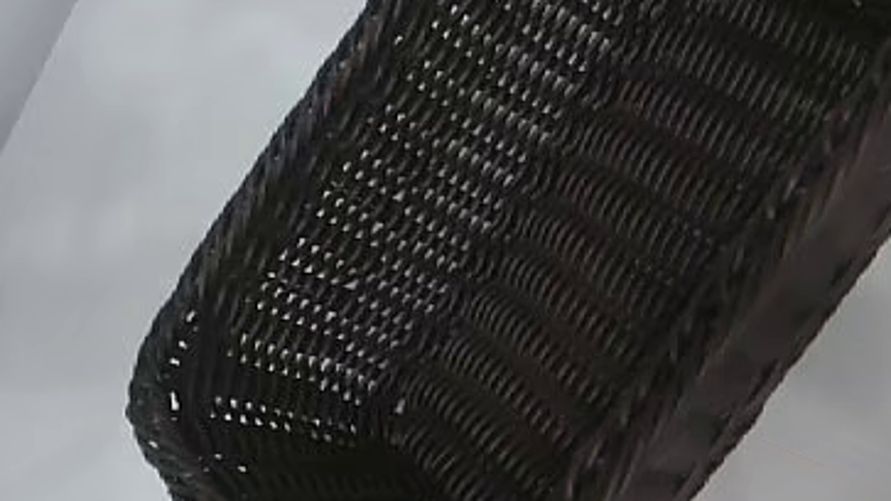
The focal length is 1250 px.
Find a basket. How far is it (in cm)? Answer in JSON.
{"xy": [649, 87], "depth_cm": 45.3}
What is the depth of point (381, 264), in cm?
44.1
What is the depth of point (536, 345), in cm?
45.5
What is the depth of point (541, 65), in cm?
44.9
